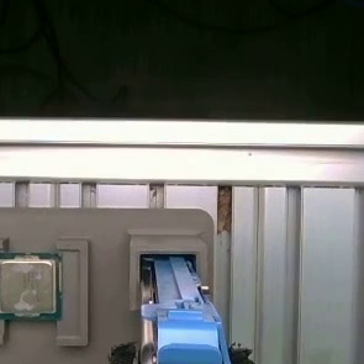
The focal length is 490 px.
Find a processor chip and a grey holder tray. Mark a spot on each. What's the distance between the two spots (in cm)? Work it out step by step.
Processor chip: pixel (29, 284), depth ≈ 26.9 cm
Grey holder tray: pixel (104, 226), depth ≈ 28.0 cm
Offset in the image plane ≈ 5.1 cm
Depth offset = 28.0 − 26.9 = 1.1 cm
Distance = √(offset in the image plane² + depth offset²) = √(5.1² + 1.1²) = 5.2 cm
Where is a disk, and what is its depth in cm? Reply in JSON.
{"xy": [187, 356], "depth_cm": 13.4}
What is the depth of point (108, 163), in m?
0.288
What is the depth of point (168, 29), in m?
1.113
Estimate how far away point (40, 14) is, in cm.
112.4
